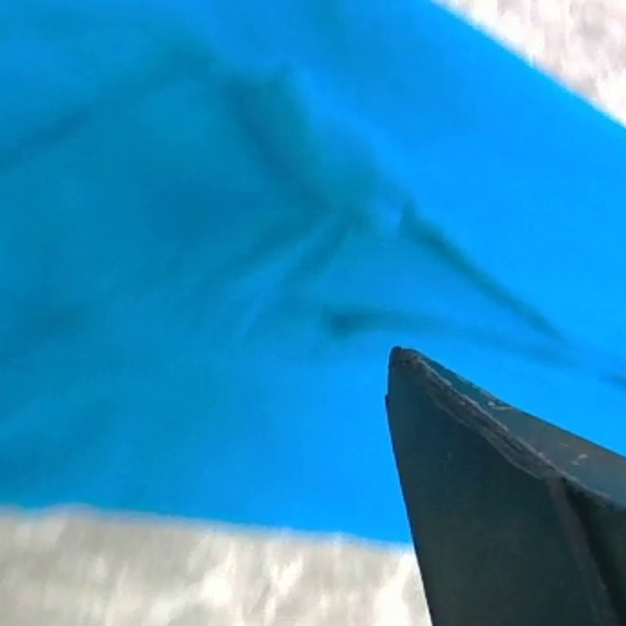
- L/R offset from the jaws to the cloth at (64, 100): 4 centimeters to the left
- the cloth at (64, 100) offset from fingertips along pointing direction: 10 centimeters
